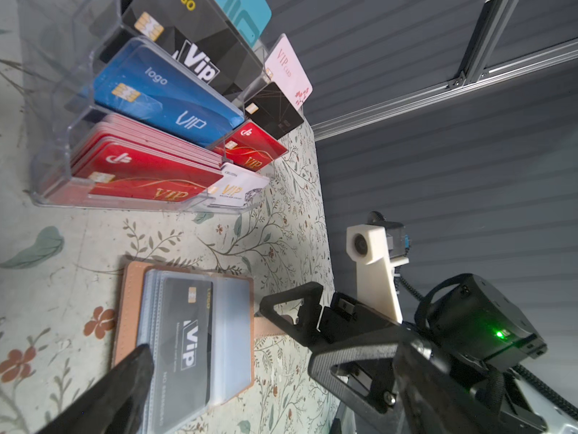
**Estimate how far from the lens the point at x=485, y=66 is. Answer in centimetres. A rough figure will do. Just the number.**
69

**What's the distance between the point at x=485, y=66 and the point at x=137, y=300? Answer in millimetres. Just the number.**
926

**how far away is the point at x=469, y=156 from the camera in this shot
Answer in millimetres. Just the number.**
706

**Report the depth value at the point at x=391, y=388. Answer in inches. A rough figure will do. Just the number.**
7

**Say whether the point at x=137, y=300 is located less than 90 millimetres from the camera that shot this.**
No

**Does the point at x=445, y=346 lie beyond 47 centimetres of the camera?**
No

